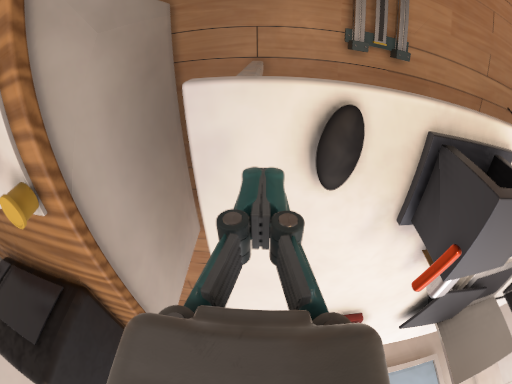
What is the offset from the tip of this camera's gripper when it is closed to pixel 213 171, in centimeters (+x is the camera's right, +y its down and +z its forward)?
(-5.7, -2.8, 15.2)

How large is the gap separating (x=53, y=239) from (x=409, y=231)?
0.724 m

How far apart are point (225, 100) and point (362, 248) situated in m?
0.313

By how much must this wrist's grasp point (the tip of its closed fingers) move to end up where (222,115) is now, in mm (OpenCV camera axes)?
(-41, -87, 110)

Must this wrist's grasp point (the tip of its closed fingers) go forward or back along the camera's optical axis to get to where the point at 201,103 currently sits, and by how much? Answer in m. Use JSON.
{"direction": "forward", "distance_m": 0.102}

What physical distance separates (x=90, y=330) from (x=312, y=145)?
70.2 cm

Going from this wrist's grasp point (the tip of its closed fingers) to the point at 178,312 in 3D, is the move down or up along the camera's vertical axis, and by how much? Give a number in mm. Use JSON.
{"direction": "down", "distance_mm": 35}

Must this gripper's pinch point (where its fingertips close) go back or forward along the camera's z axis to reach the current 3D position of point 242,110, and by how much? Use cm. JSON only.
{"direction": "forward", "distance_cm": 10.6}

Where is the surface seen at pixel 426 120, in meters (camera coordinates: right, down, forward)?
(0.211, -0.089, 0.227)

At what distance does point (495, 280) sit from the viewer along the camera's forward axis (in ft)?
1.465

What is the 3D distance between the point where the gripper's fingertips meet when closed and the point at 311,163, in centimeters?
15.7

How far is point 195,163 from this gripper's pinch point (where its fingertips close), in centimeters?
17.1

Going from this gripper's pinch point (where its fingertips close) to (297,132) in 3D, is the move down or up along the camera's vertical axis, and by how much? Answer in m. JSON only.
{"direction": "up", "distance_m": 0.069}

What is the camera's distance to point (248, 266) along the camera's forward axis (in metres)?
0.398

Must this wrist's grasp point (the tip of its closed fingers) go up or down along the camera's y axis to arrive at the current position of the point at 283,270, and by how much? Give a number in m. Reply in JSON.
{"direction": "down", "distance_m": 0.029}

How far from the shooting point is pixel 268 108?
239mm

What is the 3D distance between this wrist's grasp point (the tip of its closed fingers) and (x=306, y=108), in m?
0.145

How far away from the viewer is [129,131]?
0.593 m

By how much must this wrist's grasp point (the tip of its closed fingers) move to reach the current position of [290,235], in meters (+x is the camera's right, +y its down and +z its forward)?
(0.010, 0.015, -0.041)

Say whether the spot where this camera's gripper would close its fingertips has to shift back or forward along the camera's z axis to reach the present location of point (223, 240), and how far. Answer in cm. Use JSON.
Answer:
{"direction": "back", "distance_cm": 4.3}
